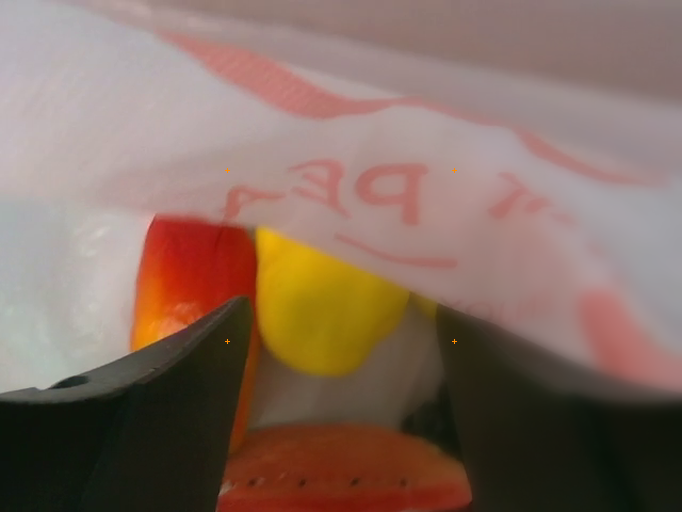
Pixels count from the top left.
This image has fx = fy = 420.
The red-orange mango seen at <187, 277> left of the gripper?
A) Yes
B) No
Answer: A)
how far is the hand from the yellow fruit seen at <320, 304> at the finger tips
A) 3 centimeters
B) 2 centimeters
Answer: A)
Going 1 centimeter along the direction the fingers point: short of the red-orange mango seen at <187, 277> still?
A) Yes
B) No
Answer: A)
